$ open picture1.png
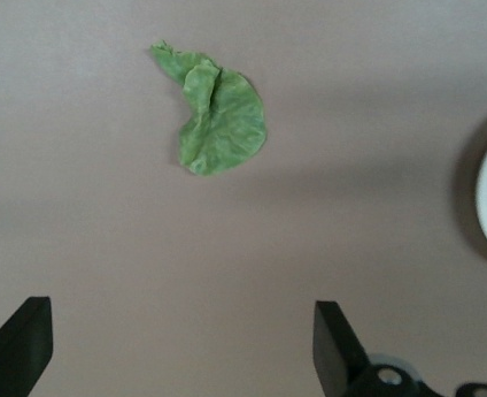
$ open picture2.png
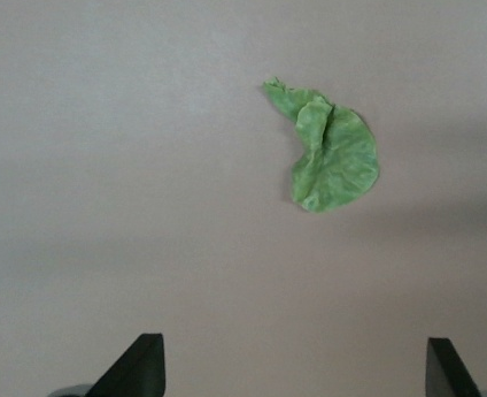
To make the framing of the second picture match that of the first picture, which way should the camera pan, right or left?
right
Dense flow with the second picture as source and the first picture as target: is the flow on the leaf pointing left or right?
left
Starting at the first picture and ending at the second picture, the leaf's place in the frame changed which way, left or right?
right
